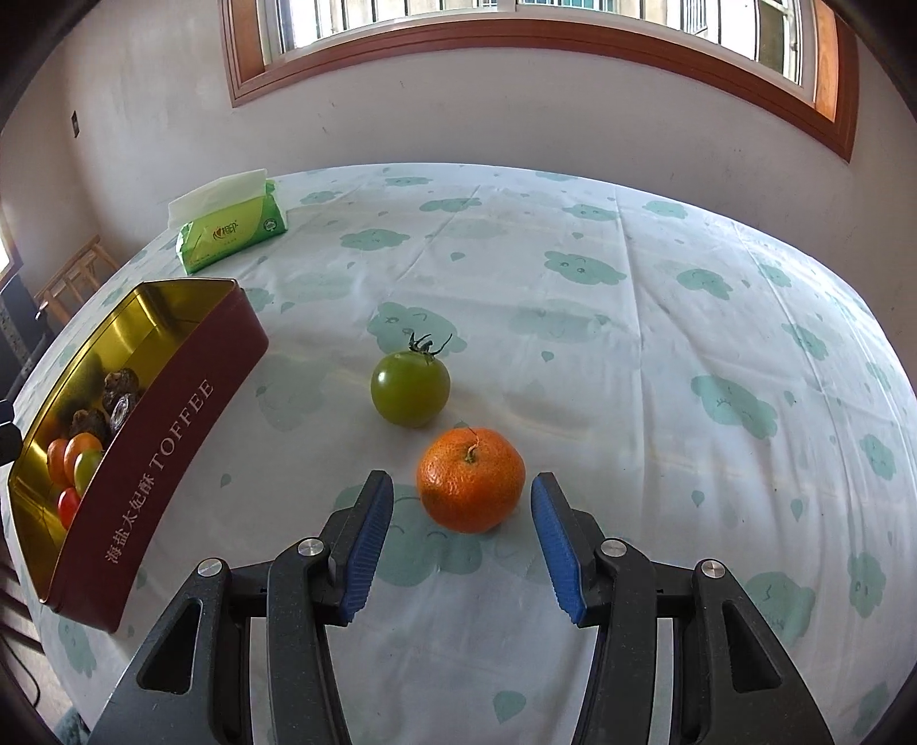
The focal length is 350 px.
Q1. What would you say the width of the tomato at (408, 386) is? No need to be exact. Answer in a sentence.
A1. Side to side, the width of the tomato at (408, 386) is about 0.04 m.

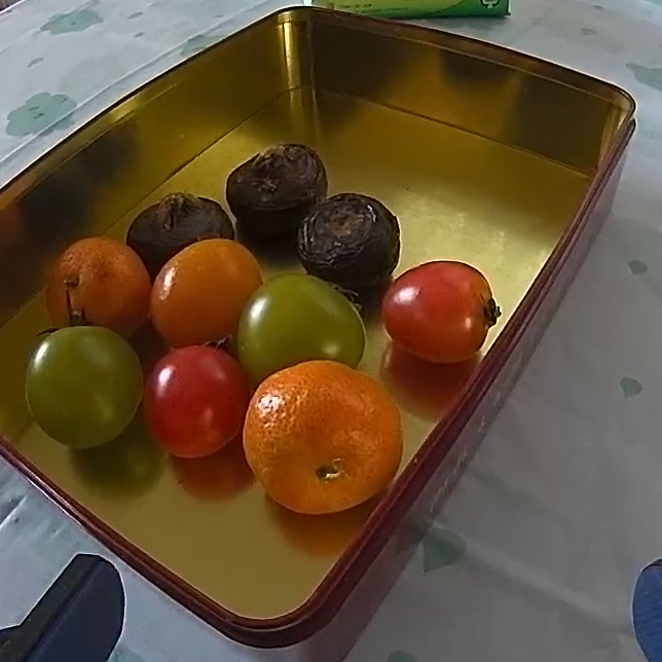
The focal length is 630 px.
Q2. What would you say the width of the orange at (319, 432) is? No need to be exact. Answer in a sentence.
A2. Side to side, the width of the orange at (319, 432) is about 0.04 m.

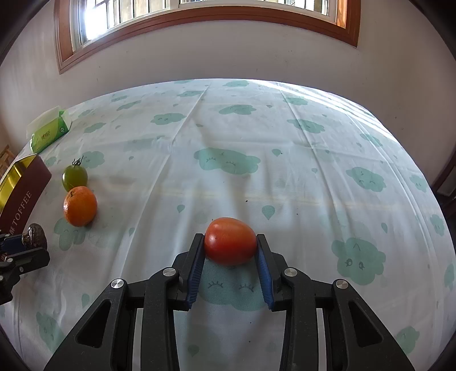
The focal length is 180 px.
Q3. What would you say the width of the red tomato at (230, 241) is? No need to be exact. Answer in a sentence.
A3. Side to side, the width of the red tomato at (230, 241) is about 0.03 m.

